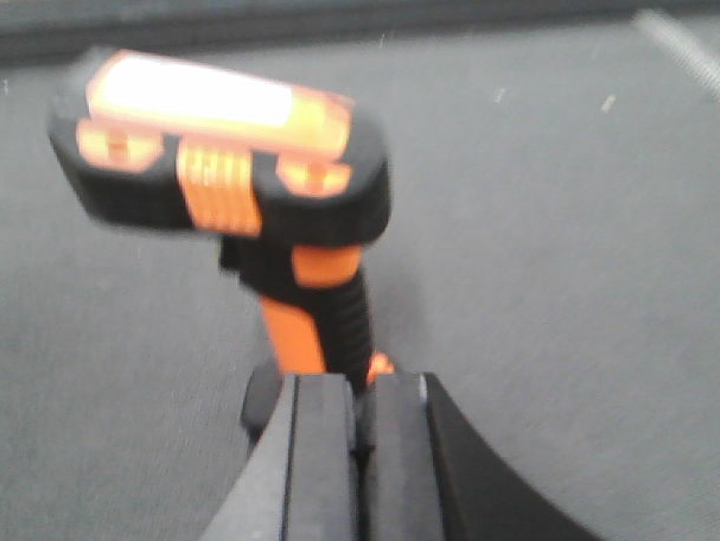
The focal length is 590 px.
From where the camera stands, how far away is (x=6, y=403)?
1.091ft

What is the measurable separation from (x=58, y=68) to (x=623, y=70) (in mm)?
654

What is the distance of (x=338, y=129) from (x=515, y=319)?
196 mm

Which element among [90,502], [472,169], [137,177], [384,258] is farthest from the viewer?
[472,169]

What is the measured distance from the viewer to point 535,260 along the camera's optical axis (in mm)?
387

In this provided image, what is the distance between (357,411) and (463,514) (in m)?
0.034

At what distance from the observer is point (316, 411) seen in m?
0.100

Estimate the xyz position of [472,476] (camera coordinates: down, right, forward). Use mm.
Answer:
(29, 16, 84)

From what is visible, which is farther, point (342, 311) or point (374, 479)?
point (342, 311)

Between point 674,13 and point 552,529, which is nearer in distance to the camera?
point 552,529

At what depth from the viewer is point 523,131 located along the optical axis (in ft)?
1.689

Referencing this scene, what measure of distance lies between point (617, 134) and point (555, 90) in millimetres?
97

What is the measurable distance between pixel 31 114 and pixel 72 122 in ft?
1.736

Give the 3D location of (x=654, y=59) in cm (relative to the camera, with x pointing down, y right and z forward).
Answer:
(-21.4, 29.9, 59.6)

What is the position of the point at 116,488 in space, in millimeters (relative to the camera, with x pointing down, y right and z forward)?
(106, -118, 288)

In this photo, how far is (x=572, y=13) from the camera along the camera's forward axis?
2.264 ft

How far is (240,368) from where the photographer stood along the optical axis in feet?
1.108

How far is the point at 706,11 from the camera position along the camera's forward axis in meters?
0.681

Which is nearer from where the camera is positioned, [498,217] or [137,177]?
[137,177]

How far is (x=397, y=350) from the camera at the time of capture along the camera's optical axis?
340 mm

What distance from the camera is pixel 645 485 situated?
0.268 metres

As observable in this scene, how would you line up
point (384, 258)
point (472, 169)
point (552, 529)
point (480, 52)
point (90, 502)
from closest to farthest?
point (552, 529) < point (90, 502) < point (384, 258) < point (472, 169) < point (480, 52)

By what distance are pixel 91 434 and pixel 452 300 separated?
8.52 inches
